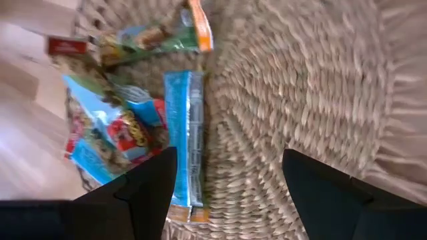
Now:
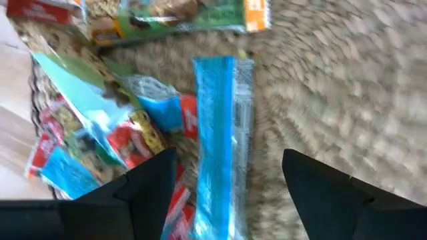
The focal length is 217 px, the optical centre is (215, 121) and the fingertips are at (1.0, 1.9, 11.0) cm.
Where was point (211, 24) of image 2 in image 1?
[175, 47]
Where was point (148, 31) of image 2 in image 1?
[135, 54]
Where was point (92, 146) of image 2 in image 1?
[99, 135]
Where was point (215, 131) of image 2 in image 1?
[177, 124]
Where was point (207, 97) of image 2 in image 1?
[171, 99]
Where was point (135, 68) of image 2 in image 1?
[131, 79]
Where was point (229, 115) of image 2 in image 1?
[186, 112]
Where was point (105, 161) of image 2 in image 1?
[107, 145]
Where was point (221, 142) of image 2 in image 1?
[181, 132]
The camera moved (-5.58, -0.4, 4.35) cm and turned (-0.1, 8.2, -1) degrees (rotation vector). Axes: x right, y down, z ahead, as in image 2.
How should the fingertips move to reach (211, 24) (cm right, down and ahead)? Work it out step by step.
Match in image 1: (175, 47)
Lens distortion: small
With the camera's turn undone = (175, 47) rotated by (0.1, -8.2, 1) degrees = (143, 43)
Shift in x = 143 - 211 = -68 px
Pixels from centre = 143 - 215 = -72 px
Depth = (focal length · move right - pixels from centre · move ahead) / shift = (217 · (-5.58) - (-72) · 4.35) / (-68) = (-1210.86 - (-313.2)) / (-68) = -897.66 / (-68) = 13.2 cm
Right of the camera = (x - centre x) · depth / focal length = (211 - 215) · 13.2 / 217 = -0.2 cm
Down from the camera = (y - centre y) · depth / focal length = (24 - 121) · 13.2 / 217 = -5.9 cm
From the fingertips = (right, down, depth) - fingertips = (-0.2, -5.9, 13.2) - (1.0, 1.9, 11.0) = (-1.2, -7.8, 2.2) cm
Between the fingers? no
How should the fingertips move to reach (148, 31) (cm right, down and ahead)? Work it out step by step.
Match in image 1: (135, 54)
Lens distortion: small
With the camera's turn undone = (135, 54) rotated by (0.1, -8.2, 1) degrees = (99, 47)
Shift in x = 99 - 148 = -49 px
Pixels from centre = 99 - 215 = -116 px
Depth = (focal length · move right - pixels from centre · move ahead) / shift = (217 · (-5.58) - (-116) · 4.35) / (-49) = (-1210.86 - (-504.6)) / (-49) = -706.26 / (-49) = 14.4 cm
Right of the camera = (x - centre x) · depth / focal length = (148 - 215) · 14.4 / 217 = -4.4 cm
Down from the camera = (y - centre y) · depth / focal length = (31 - 121) · 14.4 / 217 = -6.0 cm
From the fingertips = (right, down, depth) - fingertips = (-4.4, -6.0, 14.4) - (1.0, 1.9, 11.0) = (-5.4, -7.9, 3.4) cm
Between the fingers? no
